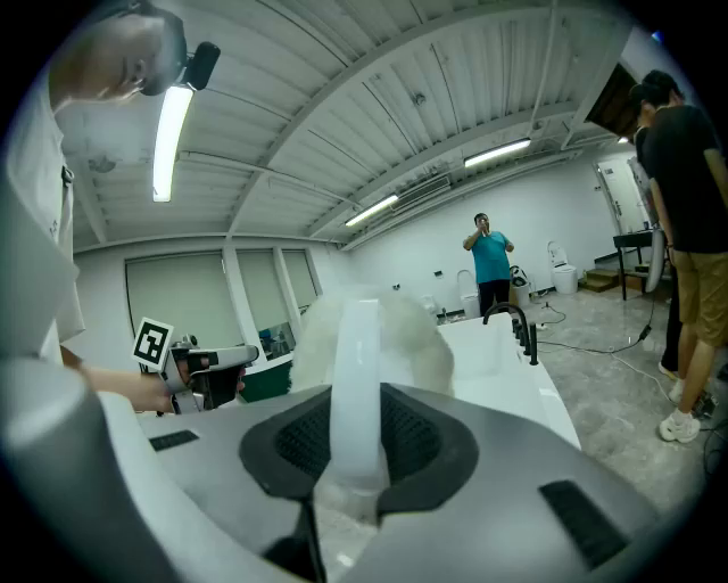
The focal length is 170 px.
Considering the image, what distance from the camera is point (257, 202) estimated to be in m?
2.121

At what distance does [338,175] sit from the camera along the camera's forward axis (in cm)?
225.5

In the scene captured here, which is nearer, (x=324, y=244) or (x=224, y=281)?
(x=224, y=281)

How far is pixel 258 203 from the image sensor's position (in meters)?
2.147

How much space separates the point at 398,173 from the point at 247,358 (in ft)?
9.905

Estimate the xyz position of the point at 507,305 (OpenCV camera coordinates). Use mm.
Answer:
(658, 34, 646)

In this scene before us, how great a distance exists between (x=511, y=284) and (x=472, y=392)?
240.7cm

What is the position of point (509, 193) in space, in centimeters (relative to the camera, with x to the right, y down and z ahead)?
(300.6, -216.9, 257.9)

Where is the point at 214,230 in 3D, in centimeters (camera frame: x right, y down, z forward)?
(-224.0, -102.1, 201.7)

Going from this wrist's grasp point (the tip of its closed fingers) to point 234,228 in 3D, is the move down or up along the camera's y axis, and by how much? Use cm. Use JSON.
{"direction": "up", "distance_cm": 113.3}

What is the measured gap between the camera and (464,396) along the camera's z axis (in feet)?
3.555

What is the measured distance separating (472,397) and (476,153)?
3.674 metres

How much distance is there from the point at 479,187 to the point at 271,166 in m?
3.849

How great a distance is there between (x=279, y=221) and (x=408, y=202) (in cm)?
255.8

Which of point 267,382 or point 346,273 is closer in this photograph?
point 267,382

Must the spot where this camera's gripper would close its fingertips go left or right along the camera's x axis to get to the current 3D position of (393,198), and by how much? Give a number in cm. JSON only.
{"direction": "right", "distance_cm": 53.3}

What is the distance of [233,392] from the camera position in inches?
8.85

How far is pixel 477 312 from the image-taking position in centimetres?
288.8

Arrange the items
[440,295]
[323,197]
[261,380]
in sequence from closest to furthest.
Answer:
[261,380], [323,197], [440,295]

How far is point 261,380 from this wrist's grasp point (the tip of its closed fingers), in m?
2.323

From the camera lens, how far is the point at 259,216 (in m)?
2.467

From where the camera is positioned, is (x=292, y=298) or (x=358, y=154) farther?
(x=292, y=298)

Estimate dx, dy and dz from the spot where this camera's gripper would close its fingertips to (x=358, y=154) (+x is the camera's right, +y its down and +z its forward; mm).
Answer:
(-50, -1996, 1817)

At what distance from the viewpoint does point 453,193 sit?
2902 millimetres

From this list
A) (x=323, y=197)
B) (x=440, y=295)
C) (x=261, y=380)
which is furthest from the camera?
(x=440, y=295)

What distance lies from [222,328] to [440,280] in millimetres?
4329

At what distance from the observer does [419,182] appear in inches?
116.18
